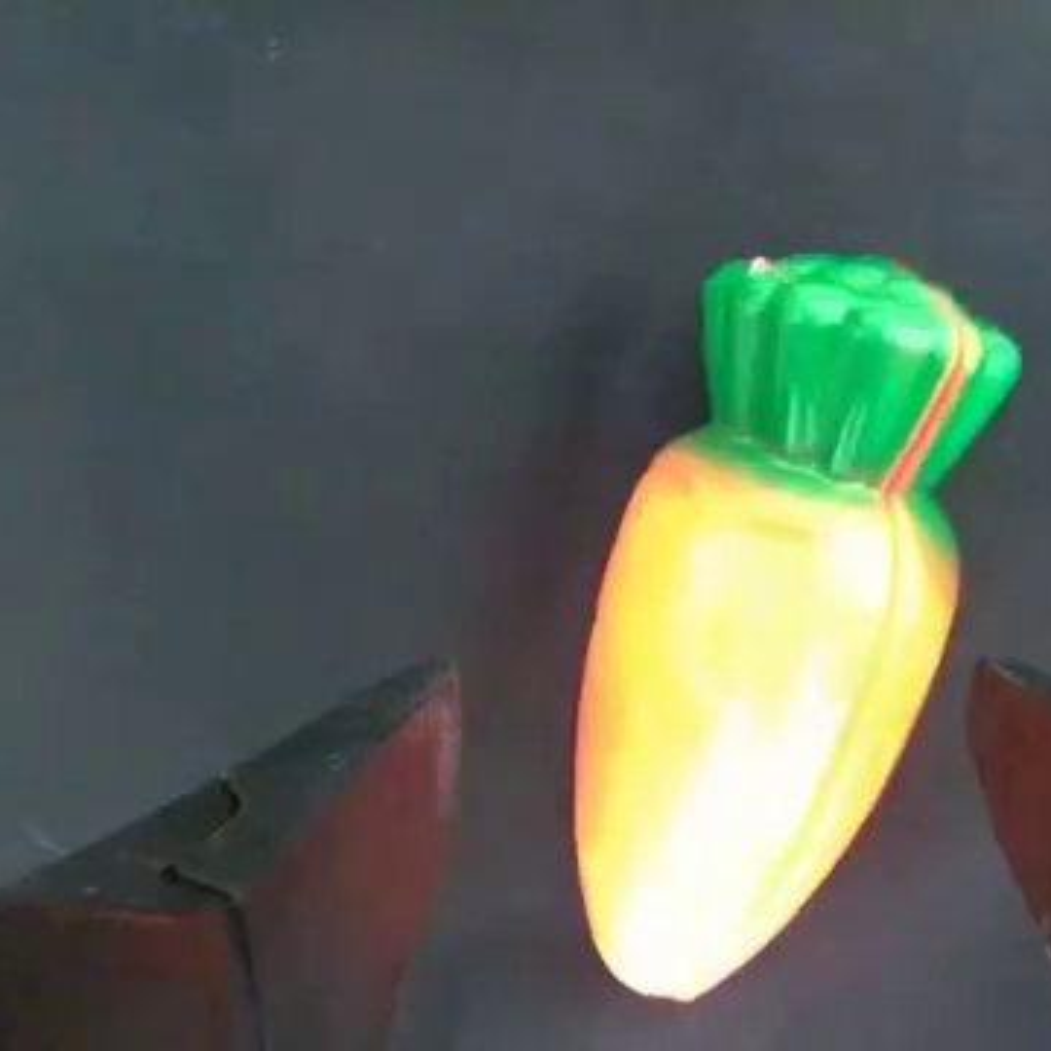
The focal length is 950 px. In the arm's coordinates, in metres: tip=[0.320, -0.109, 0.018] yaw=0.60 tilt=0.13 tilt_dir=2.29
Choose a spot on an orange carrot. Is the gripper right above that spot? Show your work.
Orange carrot: pixel (772, 643)
Going straight down, the gripper lands at: (733, 693)
Offset right in the picture ≈ 0.003 m
Offset up in the picture ≈ 0.009 m
Picture right, in the arm's axes = (cos(yaw), sin(yaw)) = (cos(0.60), sin(0.60)) = (0.825, 0.565)
Picture up, in the arm's axes = (-sin(yaw), cos(yaw)) = (-0.565, 0.825)
Move = offset right · picture right + offset up · picture up = 0.003 · (0.825, 0.565) + 0.009 · (-0.565, 0.825) = (-0.003, 0.009) m
Goal = tip + move = (0.320, -0.109) + (-0.003, 0.009) = (0.317, -0.100) m
Distance to move = √((-0.003)² + 0.009²) = 0.009 m
Lined up (within 0.02 m)? 0.009 < 0.02, so yes
